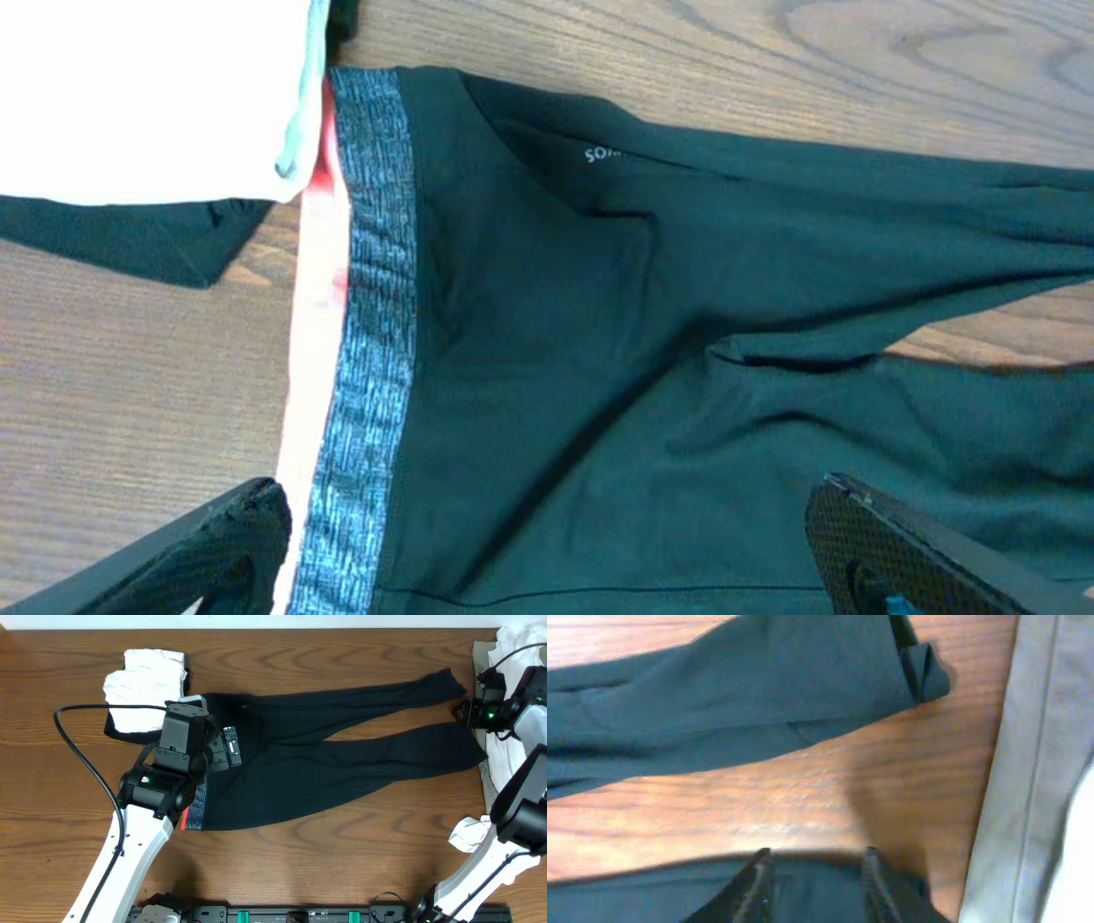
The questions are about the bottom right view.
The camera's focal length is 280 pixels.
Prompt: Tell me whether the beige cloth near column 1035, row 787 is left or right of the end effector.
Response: Right, no doubt.

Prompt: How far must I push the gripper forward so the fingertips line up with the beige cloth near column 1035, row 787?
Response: Still 3.0 centimetres.

